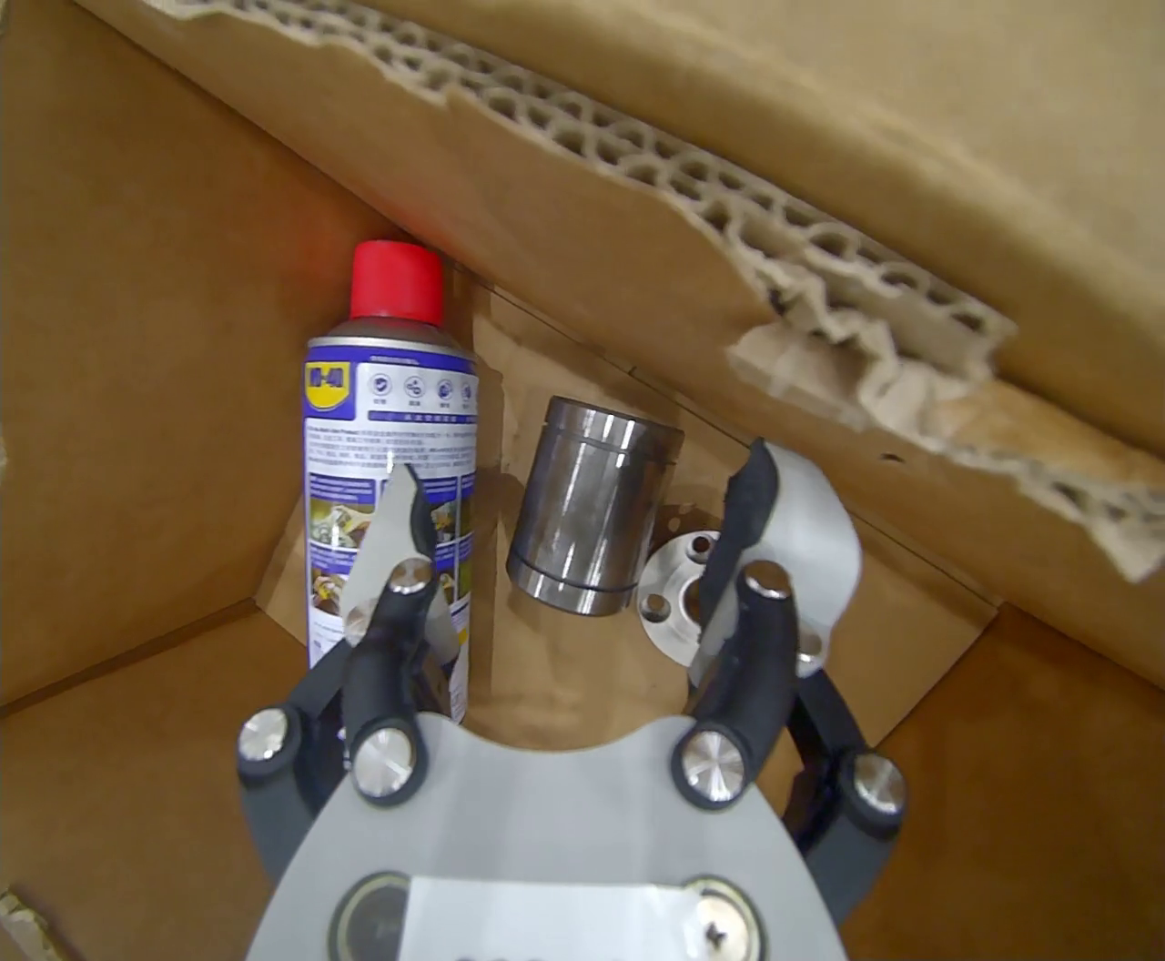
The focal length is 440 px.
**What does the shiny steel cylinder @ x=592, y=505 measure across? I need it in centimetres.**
4.7

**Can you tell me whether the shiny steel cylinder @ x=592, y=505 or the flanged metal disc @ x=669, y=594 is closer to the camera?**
shiny steel cylinder

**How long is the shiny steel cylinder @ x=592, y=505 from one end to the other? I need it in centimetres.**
6.8

